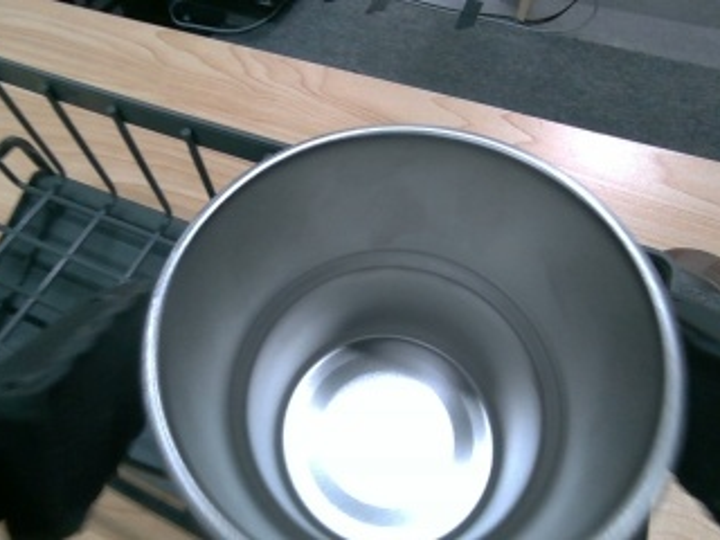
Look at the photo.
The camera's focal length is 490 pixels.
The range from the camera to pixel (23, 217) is 203 millimeters.
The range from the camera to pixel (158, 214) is 200 millimeters.
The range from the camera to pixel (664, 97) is 1259 millimeters.
